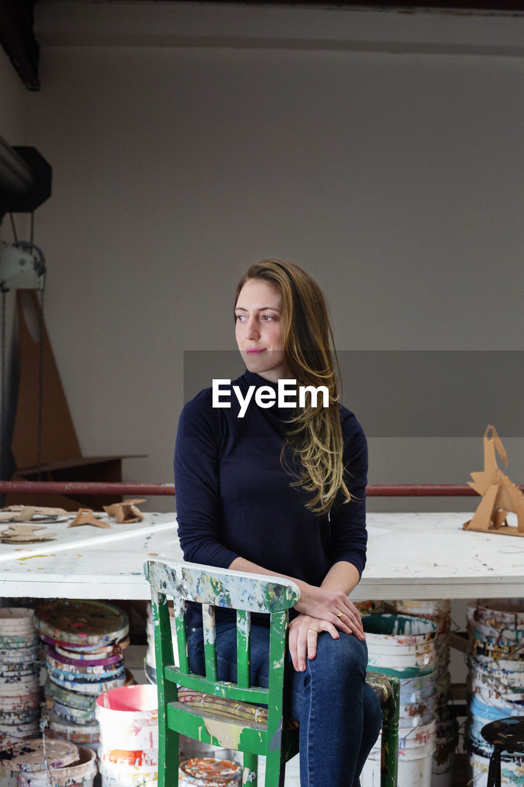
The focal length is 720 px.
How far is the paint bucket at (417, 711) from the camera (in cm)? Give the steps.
Opposite edges: (399, 712), (435, 712)
Actual size ≈ 10.0 cm
Apparent size = 435 − 399 = 36 px
Distance = focal length × actual size / apparent size = 720 × 10.0 / 36 = 200.0 cm
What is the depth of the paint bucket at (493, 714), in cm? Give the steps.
Opposite edges: (470, 714), (523, 714)
Actual size ≈ 15.6 cm
Apparent size = 523 − 470 = 53 px
Distance = focal length × actual size / apparent size = 720 × 15.6 / 53 = 211.9 cm
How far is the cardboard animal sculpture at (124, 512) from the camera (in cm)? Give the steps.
Opposite edges: (103, 508), (145, 499)
Actual size ≈ 15.1 cm
Apparent size = √((145 − 103)² + (508 − 499)²) = 43 px
Distance = focal length × actual size / apparent size = 720 × 15.1 / 43 = 252.8 cm
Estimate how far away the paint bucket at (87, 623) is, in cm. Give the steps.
Opposite edges: (34, 621), (128, 625)
Actual size ≈ 28.4 cm
Apparent size = √((128 − 34)² + (625 − 621)²) = 94 px
Distance = focal length × actual size / apparent size = 720 × 28.4 / 94 = 217.5 cm
